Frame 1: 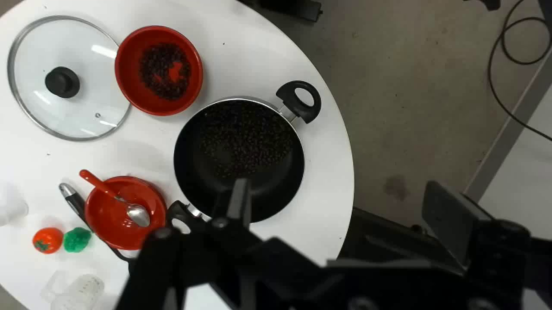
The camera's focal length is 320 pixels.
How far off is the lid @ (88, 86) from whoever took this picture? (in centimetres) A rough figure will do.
Approx. 64 cm
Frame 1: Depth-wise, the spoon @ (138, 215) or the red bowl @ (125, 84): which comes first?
The red bowl
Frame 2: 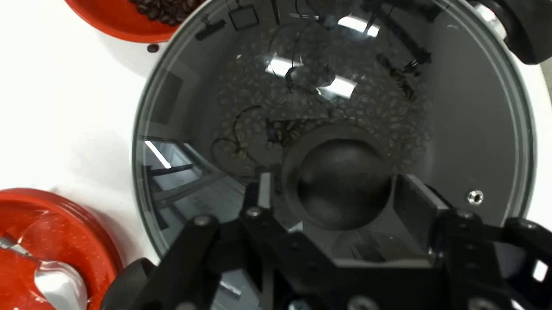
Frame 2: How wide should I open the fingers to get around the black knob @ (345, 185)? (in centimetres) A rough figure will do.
Approx. 5 cm
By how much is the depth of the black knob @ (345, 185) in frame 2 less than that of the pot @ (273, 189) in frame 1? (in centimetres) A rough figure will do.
51 cm
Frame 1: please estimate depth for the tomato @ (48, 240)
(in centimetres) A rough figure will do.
Approx. 68 cm
